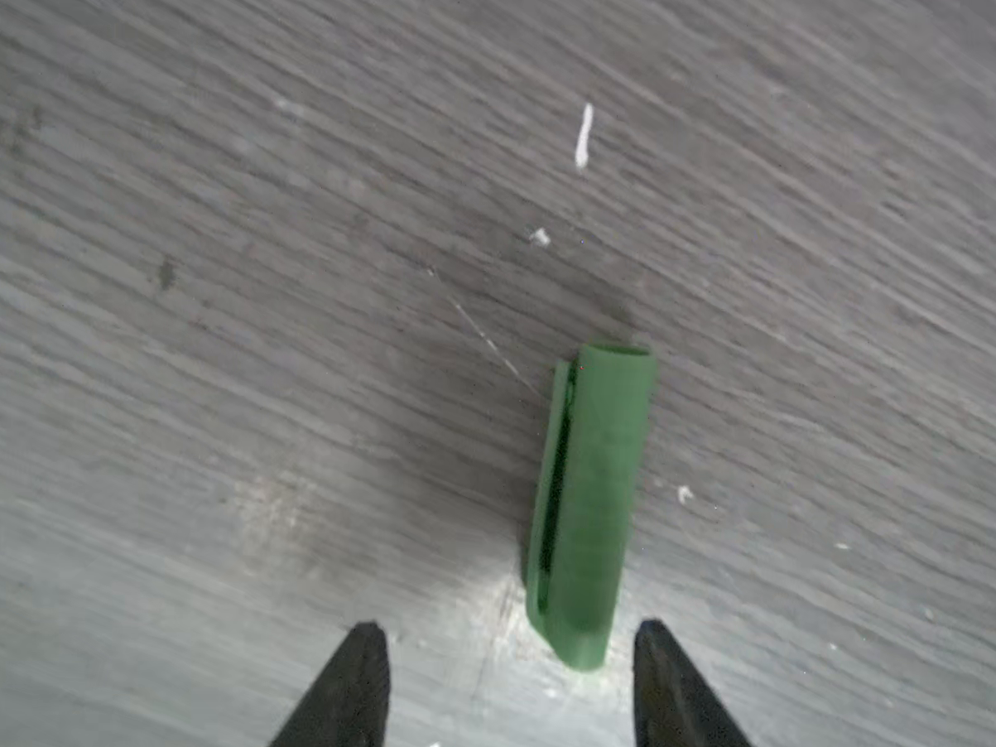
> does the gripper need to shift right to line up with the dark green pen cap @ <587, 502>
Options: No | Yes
Yes
